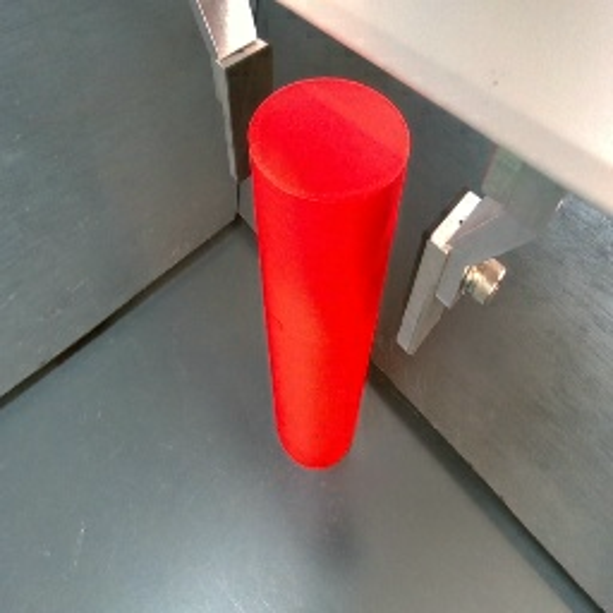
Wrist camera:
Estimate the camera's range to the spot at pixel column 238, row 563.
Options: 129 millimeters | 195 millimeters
195 millimeters
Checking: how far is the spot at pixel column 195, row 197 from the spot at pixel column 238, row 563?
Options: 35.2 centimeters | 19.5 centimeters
19.5 centimeters
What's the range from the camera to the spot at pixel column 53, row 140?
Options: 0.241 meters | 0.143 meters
0.241 meters
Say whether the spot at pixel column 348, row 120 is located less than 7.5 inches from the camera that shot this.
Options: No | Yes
Yes
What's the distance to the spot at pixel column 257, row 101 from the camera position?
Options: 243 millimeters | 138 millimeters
138 millimeters
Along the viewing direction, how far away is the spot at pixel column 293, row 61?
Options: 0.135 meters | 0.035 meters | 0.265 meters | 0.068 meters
0.265 meters
